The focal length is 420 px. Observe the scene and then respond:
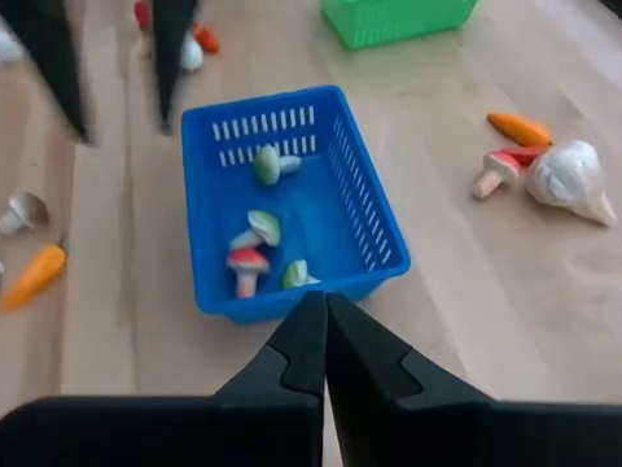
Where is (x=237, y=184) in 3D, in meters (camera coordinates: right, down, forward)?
(-0.056, -0.037, 0.319)

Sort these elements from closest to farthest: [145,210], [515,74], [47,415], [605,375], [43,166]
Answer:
[47,415] → [605,375] → [145,210] → [43,166] → [515,74]

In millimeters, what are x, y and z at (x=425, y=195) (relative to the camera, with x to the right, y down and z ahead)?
(85, -28, 319)

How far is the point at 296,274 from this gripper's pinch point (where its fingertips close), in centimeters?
14.6

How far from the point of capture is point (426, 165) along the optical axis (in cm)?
33.5

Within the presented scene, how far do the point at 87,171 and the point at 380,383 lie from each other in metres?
0.337

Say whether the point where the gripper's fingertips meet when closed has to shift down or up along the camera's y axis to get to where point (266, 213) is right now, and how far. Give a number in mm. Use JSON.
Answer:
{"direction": "up", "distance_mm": 33}

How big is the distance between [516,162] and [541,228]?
0.162 feet

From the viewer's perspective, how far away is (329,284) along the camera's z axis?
218 millimetres

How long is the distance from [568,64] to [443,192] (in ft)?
0.666

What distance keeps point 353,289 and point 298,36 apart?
299 millimetres

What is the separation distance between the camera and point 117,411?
3.4cm

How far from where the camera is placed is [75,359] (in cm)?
25.0

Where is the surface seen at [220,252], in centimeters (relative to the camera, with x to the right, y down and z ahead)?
(-5.9, 1.2, 27.5)

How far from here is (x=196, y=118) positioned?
0.942 ft

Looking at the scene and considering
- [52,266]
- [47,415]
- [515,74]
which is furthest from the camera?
[515,74]

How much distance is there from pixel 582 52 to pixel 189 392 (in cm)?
45.1

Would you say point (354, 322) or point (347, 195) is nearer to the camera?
point (354, 322)

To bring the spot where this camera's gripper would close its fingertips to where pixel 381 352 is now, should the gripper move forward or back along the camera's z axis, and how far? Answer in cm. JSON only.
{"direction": "back", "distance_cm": 3.6}

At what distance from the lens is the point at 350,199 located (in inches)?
11.48

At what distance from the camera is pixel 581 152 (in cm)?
28.5

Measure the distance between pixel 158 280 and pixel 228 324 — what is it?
59 millimetres

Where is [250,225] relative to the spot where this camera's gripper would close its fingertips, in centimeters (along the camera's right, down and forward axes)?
(-4.5, -2.5, 16.8)

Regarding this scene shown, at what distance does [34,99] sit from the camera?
1.244 ft

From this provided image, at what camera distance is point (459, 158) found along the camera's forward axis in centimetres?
33.8

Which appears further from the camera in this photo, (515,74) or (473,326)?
(515,74)

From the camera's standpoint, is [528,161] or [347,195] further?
[528,161]
